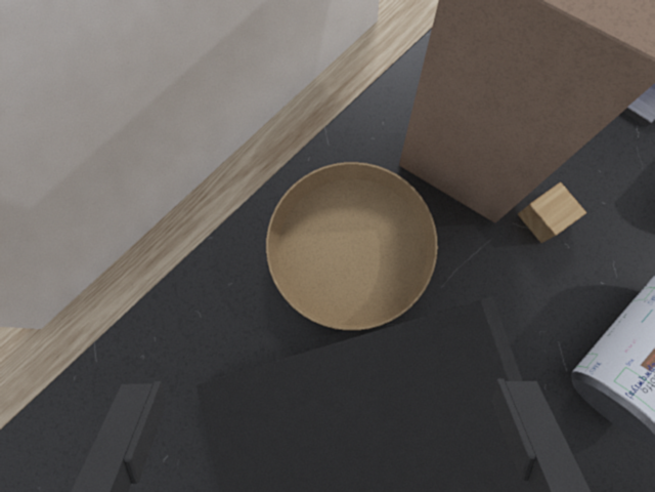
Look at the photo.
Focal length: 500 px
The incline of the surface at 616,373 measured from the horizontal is 44 deg.
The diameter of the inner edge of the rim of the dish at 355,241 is 0.135 meters.
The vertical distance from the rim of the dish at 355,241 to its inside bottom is 0.029 meters.
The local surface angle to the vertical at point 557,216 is 90 deg.
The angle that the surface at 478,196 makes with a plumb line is 0 deg.
